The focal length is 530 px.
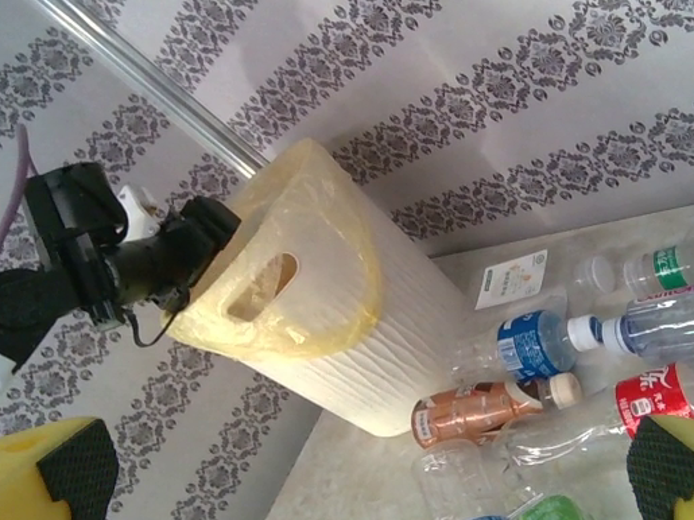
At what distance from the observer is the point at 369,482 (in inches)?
24.87

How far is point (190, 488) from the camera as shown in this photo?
77.5 centimetres

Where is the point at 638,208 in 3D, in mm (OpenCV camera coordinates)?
(323, -57, 569)

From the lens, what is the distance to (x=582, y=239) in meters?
0.600

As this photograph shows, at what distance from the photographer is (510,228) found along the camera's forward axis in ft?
2.328

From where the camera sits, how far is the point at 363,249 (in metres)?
0.536

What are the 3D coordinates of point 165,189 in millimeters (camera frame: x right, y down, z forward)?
(-275, -107, 811)

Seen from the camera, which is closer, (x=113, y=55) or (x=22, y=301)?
(x=22, y=301)

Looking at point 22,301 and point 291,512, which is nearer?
point 22,301

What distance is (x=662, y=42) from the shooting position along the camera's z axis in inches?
16.28

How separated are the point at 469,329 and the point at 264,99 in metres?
0.423

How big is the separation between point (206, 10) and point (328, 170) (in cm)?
28.6

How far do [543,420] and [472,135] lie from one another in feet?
1.059

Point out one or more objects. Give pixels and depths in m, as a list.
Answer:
- plastic bottles (546,385): 0.476 m
- table (330,512): 0.654 m

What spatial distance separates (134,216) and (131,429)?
0.344 metres

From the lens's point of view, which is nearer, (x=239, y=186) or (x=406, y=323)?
(x=406, y=323)

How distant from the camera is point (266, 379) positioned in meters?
0.854

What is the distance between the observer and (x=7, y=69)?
720 millimetres
